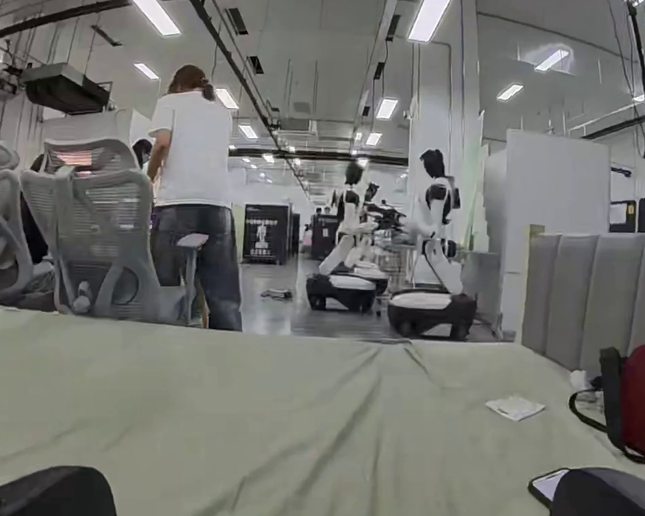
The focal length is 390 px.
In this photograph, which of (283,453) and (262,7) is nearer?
(283,453)

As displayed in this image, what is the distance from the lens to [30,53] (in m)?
5.02

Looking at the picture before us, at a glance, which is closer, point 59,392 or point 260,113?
point 59,392

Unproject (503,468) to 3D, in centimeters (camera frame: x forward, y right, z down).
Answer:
(43.9, 24.5, 28.4)

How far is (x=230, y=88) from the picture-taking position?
6.97 meters

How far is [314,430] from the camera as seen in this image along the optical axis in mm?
547

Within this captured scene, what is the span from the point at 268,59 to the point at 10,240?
637.6 centimetres

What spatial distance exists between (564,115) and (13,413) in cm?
816.9

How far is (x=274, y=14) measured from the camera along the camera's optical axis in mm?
5774

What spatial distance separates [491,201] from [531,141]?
74.9 centimetres

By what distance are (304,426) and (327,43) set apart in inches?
273.96

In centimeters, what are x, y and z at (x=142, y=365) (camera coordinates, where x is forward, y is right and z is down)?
(75.6, -38.6, 22.6)

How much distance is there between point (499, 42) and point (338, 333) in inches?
226.08

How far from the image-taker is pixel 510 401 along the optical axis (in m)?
0.66

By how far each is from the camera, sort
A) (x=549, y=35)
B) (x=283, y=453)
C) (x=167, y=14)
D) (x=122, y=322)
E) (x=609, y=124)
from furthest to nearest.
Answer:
(x=609, y=124) > (x=549, y=35) > (x=167, y=14) > (x=122, y=322) > (x=283, y=453)

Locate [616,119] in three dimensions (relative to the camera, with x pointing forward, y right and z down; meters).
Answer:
(5.831, 5.634, -2.785)

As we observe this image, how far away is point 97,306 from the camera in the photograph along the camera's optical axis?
116.0cm

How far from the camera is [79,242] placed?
1108 millimetres

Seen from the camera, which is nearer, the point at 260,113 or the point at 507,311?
the point at 507,311

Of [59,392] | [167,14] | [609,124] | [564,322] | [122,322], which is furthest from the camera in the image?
[609,124]

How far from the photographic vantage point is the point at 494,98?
6041mm

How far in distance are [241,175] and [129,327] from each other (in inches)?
254.88

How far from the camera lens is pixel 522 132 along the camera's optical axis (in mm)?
2857
